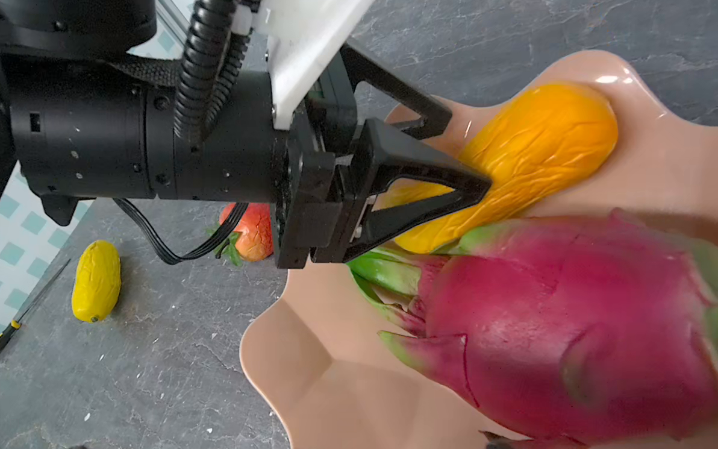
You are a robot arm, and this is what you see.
Query: For the log: distance between point column 465, row 392 and point column 251, row 149?
A) 13.2 centimeters
B) 7.6 centimeters
Result: A) 13.2 centimeters
Query: For the log: distance between point column 188, row 299 and point column 635, row 15?
A) 10.2 centimeters
B) 84.8 centimeters
C) 20.7 centimeters
D) 41.9 centimeters
Result: D) 41.9 centimeters
Query: For the log: distance between point column 682, row 153 and point column 419, row 317?
A) 70.2 centimeters
B) 13.5 centimeters
C) 23.4 centimeters
D) 40.5 centimeters
Result: B) 13.5 centimeters
Query: What distance is point column 635, row 15 from the camera at?
A) 3.9 centimeters
B) 16.1 centimeters
C) 32.8 centimeters
D) 7.9 centimeters
Result: C) 32.8 centimeters
Query: which one closer to camera, point column 188, row 299 or point column 465, row 392?
A) point column 465, row 392
B) point column 188, row 299
Result: A) point column 465, row 392
Query: Pick the nearer of point column 251, row 149 and point column 682, row 153.
A) point column 682, row 153
B) point column 251, row 149
Result: B) point column 251, row 149
